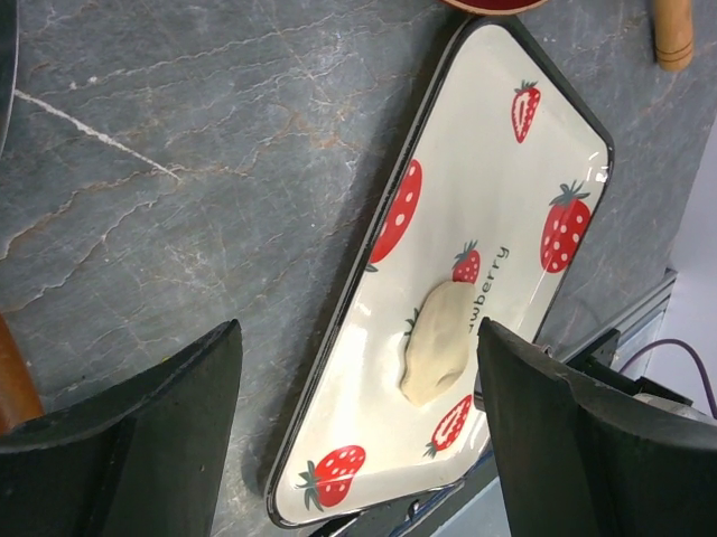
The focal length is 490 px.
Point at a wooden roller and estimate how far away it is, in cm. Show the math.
Pixel: (664, 22)
Edges: (656, 36), (692, 34)
Span in the image = √((692 - 656)² + (36 - 34)²) = 36 px
Physical span ≈ 3.1 cm
Distance = focal length · physical span / span in the image = 490 · 3.1 / 36 = 42.2 cm
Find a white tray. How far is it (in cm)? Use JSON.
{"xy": [374, 450], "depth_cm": 38.2}
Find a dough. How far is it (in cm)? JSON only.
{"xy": [437, 349], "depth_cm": 37.8}
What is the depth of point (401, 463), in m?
0.42
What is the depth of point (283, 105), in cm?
22.6
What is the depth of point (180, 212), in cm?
21.3
